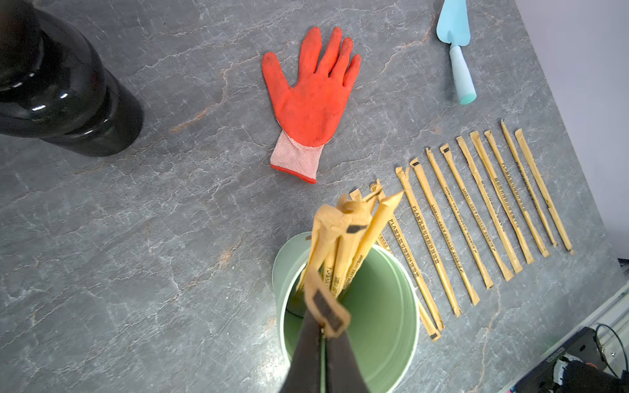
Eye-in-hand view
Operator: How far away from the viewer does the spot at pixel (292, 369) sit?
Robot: Approx. 0.06 m.
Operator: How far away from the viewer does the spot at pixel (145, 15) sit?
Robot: Approx. 0.29 m.
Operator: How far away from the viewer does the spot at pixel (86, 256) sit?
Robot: Approx. 0.25 m.
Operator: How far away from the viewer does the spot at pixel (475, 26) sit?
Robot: Approx. 0.43 m.
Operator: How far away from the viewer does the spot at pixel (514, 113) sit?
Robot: Approx. 0.43 m.
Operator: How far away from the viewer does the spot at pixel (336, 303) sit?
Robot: Approx. 0.08 m.
